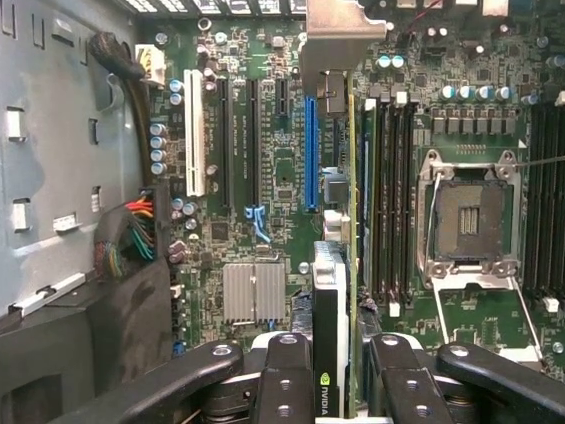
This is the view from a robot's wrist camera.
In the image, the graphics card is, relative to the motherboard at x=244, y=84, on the right.
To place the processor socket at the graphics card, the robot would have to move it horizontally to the left in the image.
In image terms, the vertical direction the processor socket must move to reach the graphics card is down.
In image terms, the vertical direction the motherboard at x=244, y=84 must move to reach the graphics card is down.
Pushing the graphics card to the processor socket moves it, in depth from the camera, farther
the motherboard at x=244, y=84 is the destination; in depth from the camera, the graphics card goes farther
